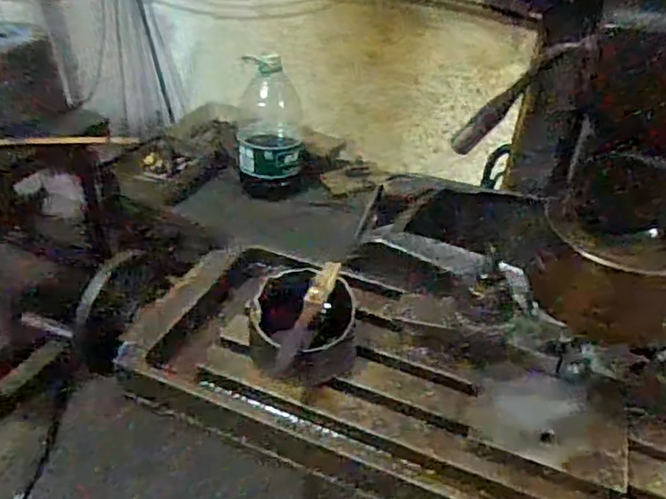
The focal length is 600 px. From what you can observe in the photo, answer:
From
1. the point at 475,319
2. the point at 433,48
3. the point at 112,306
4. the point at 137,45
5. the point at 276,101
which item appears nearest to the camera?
the point at 475,319

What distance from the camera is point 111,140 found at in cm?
157.0

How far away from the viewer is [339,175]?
1.73 m

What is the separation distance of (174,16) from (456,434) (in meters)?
1.89

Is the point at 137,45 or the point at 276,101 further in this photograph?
the point at 137,45

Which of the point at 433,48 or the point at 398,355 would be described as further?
the point at 433,48

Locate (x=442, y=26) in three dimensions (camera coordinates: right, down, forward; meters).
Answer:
(0.308, -0.627, 1.679)

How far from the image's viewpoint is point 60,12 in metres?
1.90

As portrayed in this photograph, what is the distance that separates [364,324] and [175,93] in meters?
1.73

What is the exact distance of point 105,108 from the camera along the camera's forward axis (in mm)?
2073

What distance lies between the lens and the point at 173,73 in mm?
2106

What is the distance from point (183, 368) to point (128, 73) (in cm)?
170.1

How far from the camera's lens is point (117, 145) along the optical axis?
5.155 ft

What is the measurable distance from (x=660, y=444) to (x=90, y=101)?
78.67 inches

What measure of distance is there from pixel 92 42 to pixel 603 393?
1952 millimetres

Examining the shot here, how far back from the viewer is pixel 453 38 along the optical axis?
5.532 feet

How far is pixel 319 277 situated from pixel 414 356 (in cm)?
12.5

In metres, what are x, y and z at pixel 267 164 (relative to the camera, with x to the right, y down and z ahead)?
(-0.172, -0.221, 1.562)

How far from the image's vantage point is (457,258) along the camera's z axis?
67.7 cm

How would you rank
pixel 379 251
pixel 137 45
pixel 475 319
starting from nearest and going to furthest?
pixel 475 319
pixel 379 251
pixel 137 45

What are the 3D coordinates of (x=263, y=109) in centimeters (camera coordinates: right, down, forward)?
(-18.5, -37.3, 159.4)

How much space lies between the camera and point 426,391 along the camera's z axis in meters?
0.57
